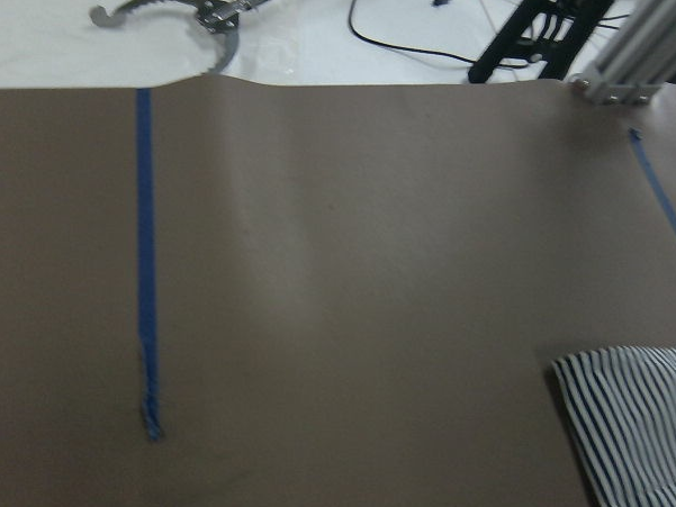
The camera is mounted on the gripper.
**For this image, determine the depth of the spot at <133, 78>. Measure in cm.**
51.6 cm

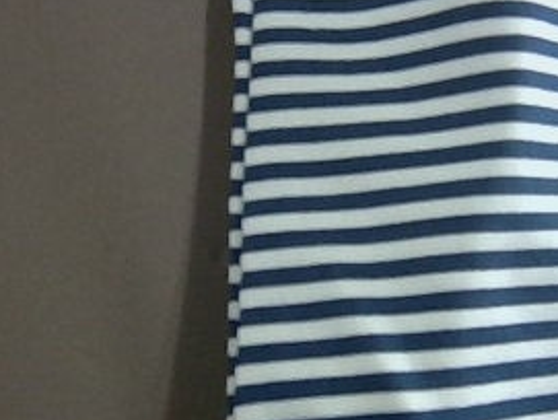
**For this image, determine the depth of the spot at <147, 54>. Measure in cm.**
17.7 cm

